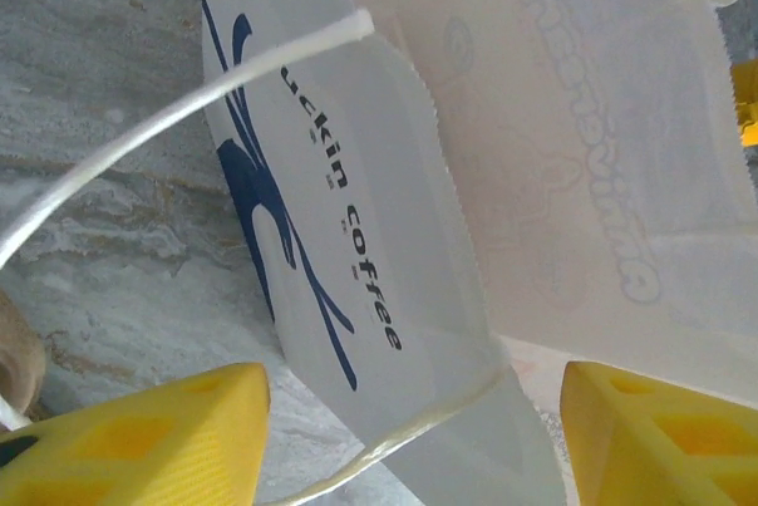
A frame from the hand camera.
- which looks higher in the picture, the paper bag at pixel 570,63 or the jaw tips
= the paper bag at pixel 570,63
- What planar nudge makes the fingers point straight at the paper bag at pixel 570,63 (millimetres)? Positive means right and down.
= 56, -41
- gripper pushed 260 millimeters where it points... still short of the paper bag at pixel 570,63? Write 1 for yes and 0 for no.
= 0
